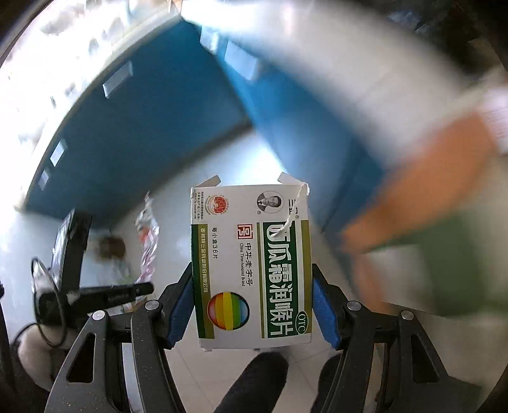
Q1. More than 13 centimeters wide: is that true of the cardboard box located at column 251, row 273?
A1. no

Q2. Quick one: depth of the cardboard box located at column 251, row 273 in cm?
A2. 9.7

